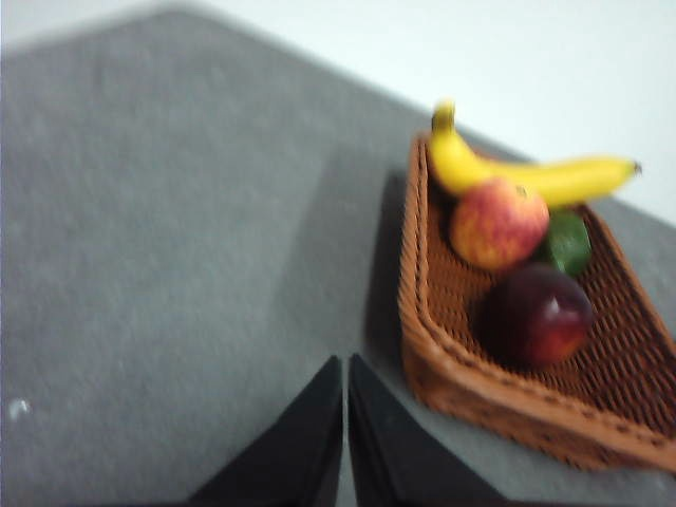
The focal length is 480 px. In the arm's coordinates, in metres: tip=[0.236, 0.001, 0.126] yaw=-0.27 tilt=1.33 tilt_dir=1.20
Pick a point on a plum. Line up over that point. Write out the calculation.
Plum: pixel (537, 313)
Spot straight below the gripper: below the image
Error right in the image ≈ 0.135 m
Error up in the image ≈ 0.120 m
Image right, in the arm's axes = (cos(yaw), sin(yaw)) = (cos(-0.27), sin(-0.27)) = (0.964, -0.267)
Image up, in the arm's axes = (-sin(yaw), cos(yaw)) = (0.267, 0.964)
Move = error right · image right + error up · image up = 0.135 · (0.964, -0.267) + 0.120 · (0.267, 0.964) = (0.162, 0.080) m
Goal = tip + move = (0.236, 0.001) + (0.162, 0.080) = (0.398, 0.081) m
Length of the move = √(0.162² + 0.080²) = 0.181 m
Lined up before moving (within 0.02 m)? 0.181 ≥ 0.02, so no
